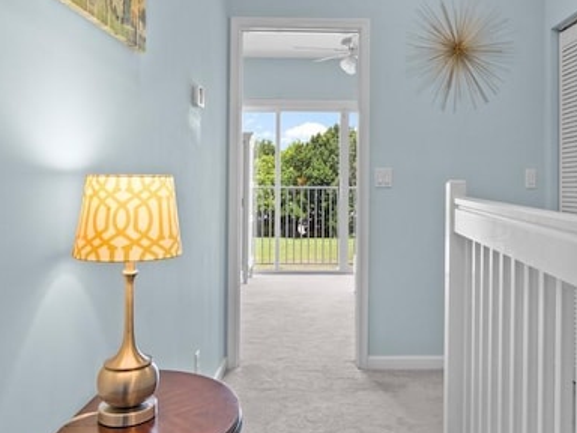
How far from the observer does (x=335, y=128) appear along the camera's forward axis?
6810 millimetres

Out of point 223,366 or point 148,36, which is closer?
point 148,36

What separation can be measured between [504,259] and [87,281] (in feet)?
3.56

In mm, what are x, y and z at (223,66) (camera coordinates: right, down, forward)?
(-380, -876, 3223)

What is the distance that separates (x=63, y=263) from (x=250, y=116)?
5.58 metres

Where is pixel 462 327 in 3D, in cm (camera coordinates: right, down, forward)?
(64, 40, 204)

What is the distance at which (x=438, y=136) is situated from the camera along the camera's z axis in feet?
10.9

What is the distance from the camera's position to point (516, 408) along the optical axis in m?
1.45

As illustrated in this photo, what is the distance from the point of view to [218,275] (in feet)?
10.5

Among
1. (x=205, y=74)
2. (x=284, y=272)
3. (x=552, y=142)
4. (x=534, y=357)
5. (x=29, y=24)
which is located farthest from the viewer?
(x=284, y=272)

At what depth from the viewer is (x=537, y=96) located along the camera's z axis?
3282 millimetres

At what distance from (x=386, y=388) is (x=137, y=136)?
6.77 ft

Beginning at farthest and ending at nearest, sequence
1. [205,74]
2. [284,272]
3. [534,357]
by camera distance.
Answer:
[284,272], [205,74], [534,357]

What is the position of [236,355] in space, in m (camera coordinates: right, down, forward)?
(-0.30, 0.83, 3.49)

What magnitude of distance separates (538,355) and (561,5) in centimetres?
254

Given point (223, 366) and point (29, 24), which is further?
point (223, 366)

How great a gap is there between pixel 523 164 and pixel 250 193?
347cm

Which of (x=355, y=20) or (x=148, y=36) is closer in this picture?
(x=148, y=36)

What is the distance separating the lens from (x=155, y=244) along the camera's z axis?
1183mm

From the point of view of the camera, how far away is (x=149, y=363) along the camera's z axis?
127 centimetres

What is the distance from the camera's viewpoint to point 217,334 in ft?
10.5

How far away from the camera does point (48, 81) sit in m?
1.18

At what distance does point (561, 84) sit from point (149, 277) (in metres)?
2.62
